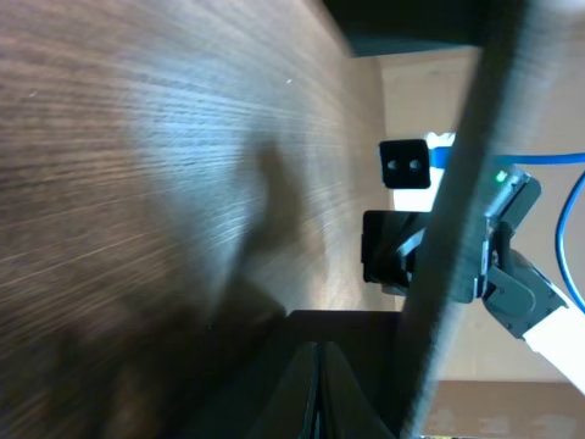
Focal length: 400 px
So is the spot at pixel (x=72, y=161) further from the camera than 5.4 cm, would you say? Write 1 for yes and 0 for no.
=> 1
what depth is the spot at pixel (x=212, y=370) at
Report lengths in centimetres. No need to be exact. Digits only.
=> 20
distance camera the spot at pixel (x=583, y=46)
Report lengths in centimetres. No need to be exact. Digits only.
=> 74
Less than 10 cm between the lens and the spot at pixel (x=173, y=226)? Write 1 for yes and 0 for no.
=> 0
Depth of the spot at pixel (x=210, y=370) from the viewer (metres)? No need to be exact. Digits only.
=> 0.20
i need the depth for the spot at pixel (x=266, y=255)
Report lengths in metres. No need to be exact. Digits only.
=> 0.26
